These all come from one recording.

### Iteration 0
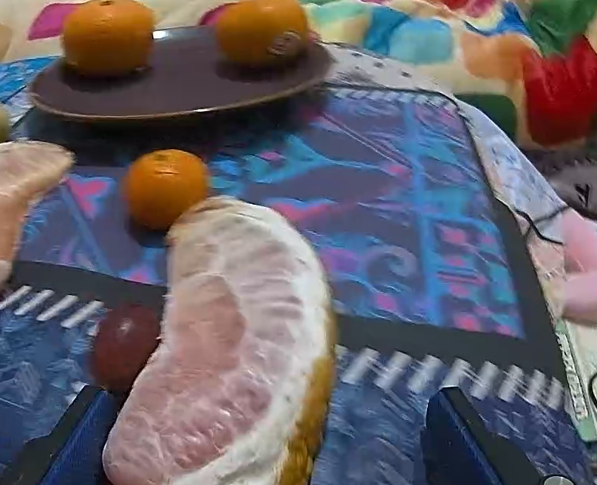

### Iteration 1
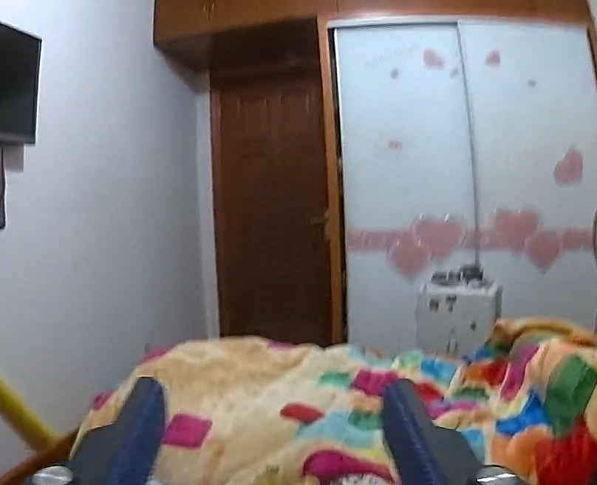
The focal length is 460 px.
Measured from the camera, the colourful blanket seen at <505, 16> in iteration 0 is 64 centimetres away.
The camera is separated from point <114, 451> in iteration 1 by 9 centimetres.
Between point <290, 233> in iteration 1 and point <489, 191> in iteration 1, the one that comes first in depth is point <489, 191> in iteration 1.
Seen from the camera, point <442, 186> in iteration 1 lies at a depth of 225 centimetres.
